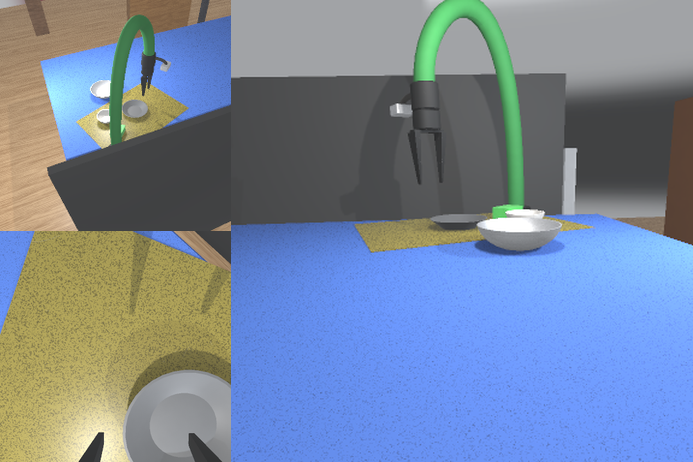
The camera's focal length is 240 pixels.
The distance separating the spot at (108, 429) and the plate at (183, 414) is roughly 90 mm.
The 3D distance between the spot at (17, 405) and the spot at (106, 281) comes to 177 mm.
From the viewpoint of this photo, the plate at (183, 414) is 273 mm away.
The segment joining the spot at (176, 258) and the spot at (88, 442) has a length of 236 mm.
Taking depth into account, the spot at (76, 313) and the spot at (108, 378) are 82 mm apart.
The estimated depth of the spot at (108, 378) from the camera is 277 mm.
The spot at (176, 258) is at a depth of 258 mm.
